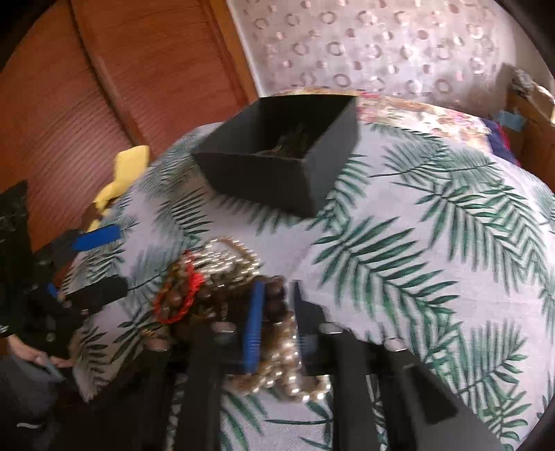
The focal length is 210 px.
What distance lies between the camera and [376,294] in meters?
0.118

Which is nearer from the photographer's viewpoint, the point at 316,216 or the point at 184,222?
the point at 316,216

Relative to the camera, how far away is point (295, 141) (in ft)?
0.721

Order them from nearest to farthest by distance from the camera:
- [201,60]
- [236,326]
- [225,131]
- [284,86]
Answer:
[236,326]
[225,131]
[201,60]
[284,86]

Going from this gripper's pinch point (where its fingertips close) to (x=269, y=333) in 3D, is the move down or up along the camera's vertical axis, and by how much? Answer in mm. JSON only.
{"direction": "down", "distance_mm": 18}

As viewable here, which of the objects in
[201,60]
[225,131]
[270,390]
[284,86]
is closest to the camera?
[270,390]

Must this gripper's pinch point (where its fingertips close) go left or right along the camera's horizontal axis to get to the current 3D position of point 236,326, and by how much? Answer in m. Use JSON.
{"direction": "left", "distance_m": 0.017}

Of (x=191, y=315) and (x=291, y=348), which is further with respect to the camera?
(x=191, y=315)

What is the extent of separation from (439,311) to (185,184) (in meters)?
0.297

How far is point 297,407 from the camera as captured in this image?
90 mm

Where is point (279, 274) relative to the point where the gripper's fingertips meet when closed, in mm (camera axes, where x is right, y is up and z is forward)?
(1, 9, 17)

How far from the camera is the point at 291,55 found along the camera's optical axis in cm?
147.7

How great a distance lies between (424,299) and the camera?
105 mm

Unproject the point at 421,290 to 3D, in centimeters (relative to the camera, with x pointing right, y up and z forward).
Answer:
(9.1, -3.5, 10.8)

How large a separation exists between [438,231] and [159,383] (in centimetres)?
18.5

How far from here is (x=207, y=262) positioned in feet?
0.484

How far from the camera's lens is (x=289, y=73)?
5.433 feet

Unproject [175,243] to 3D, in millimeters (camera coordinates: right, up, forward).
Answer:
(-100, -9, 196)

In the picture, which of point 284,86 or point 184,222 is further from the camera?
point 284,86

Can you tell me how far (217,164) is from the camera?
17.4 cm

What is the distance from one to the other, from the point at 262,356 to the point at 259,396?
0.029 meters

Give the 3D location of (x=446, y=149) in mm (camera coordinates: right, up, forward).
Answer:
(197, 98, 175)

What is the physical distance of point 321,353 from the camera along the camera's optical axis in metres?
0.071

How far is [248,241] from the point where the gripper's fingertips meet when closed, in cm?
5.7

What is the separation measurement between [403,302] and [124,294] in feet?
0.603

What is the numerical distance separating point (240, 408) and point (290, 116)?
28.1 cm

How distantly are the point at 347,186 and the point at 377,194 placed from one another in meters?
0.029
